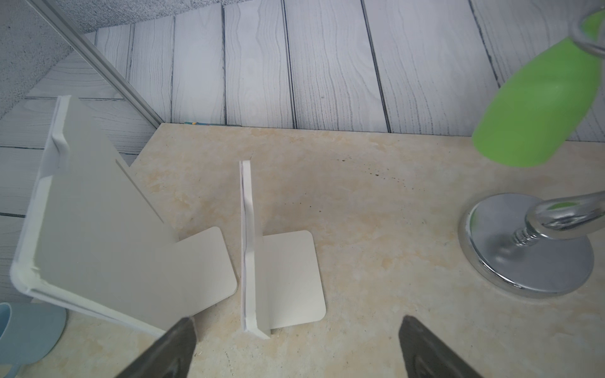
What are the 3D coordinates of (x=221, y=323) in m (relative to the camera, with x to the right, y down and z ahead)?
(-0.131, 0.195, 0.361)

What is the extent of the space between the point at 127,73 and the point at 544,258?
95.3 cm

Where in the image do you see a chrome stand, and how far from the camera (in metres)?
(527, 245), 0.292 metres

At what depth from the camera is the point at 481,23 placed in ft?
0.95

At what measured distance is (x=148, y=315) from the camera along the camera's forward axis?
23.6 cm

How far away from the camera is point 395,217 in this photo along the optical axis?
376mm

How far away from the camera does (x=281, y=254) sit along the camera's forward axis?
381 millimetres

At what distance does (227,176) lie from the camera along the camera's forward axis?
50.8 centimetres

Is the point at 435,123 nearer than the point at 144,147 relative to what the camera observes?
Yes

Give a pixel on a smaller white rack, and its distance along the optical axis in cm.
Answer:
(285, 277), 36.0 cm

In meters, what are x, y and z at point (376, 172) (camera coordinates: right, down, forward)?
(0.156, -0.054, 0.426)

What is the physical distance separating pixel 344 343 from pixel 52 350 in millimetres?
558

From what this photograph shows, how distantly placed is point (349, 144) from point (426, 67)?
7.09 inches

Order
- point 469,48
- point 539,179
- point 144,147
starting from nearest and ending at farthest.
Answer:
1. point 469,48
2. point 539,179
3. point 144,147

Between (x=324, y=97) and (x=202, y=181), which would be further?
(x=202, y=181)

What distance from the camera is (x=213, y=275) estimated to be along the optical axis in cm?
39.1

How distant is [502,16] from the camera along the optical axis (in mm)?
277

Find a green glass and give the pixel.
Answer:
[537,108]

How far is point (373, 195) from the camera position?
405 mm

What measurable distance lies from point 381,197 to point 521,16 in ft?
0.92

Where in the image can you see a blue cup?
(26, 334)
